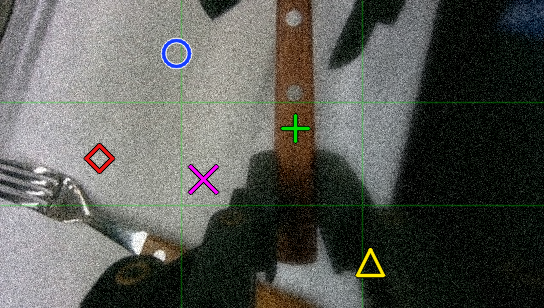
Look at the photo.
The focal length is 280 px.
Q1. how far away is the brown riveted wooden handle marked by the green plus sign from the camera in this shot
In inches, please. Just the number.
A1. 3.4

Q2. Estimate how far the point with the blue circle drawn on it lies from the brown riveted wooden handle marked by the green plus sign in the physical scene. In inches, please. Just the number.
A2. 4.3

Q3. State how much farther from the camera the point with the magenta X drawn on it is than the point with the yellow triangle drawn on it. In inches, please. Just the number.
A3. 3.3

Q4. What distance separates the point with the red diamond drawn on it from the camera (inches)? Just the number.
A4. 6.1

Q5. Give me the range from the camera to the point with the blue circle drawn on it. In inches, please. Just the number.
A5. 6.3

